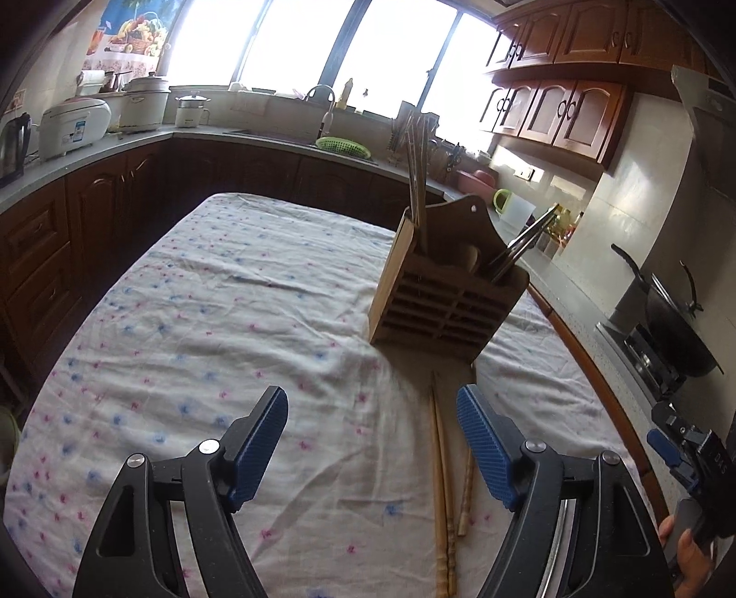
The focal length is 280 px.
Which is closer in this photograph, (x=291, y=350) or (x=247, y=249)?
(x=291, y=350)

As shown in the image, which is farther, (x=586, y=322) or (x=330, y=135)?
(x=330, y=135)

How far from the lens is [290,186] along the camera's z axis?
3.977 ft

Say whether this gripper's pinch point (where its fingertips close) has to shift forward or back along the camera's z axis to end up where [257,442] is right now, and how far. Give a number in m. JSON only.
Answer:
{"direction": "back", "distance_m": 0.052}

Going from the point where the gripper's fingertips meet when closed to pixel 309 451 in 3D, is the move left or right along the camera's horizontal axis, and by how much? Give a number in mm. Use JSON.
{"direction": "left", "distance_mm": 48}

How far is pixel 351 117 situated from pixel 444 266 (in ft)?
5.492

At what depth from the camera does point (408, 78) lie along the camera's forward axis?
4.726ft

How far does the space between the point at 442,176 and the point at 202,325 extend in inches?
67.44

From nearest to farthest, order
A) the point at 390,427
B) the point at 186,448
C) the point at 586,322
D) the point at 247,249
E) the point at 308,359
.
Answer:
the point at 186,448 → the point at 390,427 → the point at 308,359 → the point at 247,249 → the point at 586,322

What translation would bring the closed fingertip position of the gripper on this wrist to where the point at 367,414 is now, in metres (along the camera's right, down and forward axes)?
(-0.004, 0.054, 0.112)

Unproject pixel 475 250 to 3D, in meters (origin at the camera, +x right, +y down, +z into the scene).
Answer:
(0.104, -0.065, 0.268)

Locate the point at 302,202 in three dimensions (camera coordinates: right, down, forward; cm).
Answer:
(-33.9, -54.4, 127.0)

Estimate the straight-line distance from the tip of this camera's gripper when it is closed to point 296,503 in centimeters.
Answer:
11.3

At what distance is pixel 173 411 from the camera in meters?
0.172

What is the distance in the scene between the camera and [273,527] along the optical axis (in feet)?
0.455

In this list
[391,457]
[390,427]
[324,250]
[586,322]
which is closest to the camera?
[391,457]

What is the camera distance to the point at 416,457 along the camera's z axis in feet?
0.723

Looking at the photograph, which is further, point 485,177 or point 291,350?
point 485,177

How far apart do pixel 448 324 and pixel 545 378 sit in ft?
0.721

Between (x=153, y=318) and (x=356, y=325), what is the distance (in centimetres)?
23.3

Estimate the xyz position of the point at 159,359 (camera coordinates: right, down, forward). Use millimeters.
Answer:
(-191, 41, 199)

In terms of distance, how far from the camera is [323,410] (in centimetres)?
23.1

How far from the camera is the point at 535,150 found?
1185 millimetres

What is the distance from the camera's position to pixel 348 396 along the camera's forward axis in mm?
251

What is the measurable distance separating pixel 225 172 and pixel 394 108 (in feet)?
4.005

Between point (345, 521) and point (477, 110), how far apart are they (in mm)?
2227

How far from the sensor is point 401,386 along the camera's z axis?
0.282 meters
